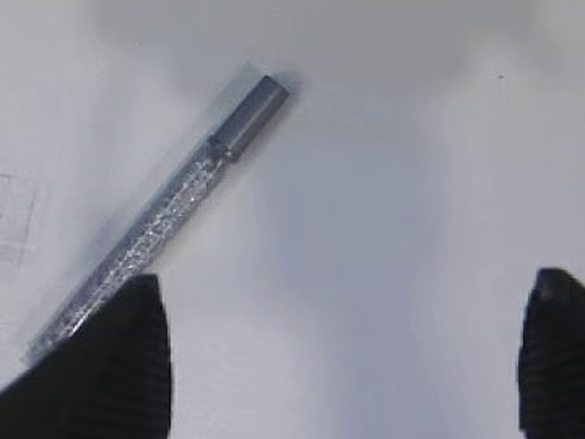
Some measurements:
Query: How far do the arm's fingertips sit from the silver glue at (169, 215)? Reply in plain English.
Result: About 0.172 m.
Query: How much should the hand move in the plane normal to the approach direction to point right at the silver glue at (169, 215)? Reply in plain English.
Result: Shift 0.058 m left and 0.071 m down.
